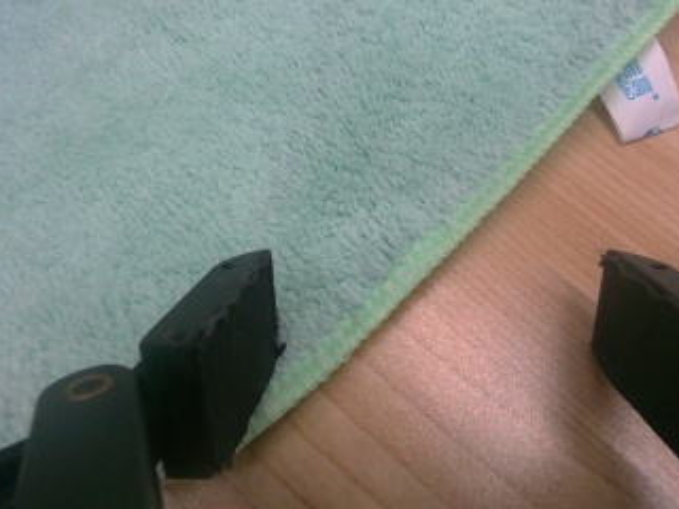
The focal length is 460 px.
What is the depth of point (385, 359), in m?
0.104
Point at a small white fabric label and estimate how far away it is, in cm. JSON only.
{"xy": [641, 98], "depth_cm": 12.9}
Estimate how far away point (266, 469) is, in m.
0.095
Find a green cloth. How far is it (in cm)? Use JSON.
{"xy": [183, 132], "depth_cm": 11.7}
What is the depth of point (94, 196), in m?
0.108
